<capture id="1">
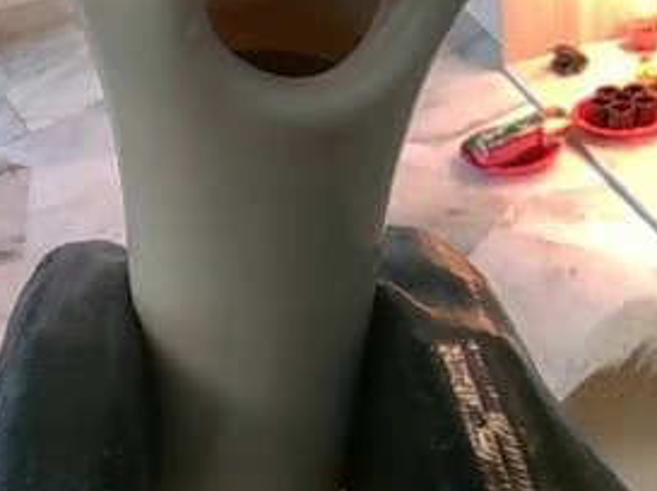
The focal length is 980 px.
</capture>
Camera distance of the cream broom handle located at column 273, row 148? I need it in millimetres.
66 mm.
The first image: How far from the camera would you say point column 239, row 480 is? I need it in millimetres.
86 mm.
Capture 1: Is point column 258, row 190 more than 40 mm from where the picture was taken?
Yes.
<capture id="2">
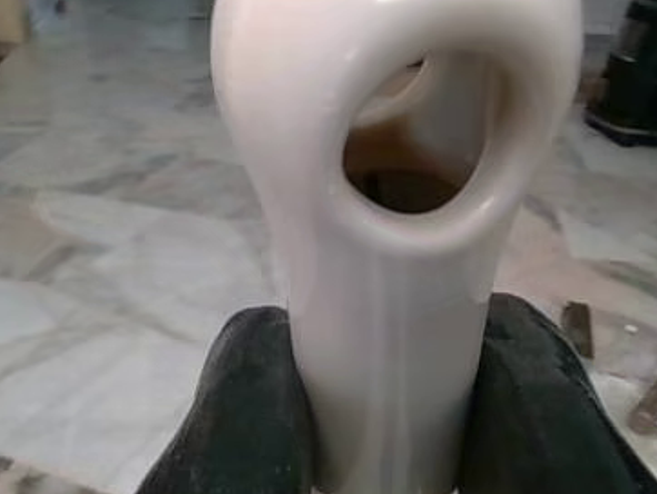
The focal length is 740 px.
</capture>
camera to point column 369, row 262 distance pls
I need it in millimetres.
67 mm.
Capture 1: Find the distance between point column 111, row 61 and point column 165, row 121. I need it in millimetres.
5 mm.
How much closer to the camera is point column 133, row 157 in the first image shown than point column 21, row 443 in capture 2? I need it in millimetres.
989 mm.
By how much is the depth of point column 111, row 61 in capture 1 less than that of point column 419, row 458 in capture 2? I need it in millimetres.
22 mm.
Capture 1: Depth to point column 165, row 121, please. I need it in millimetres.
65 mm.
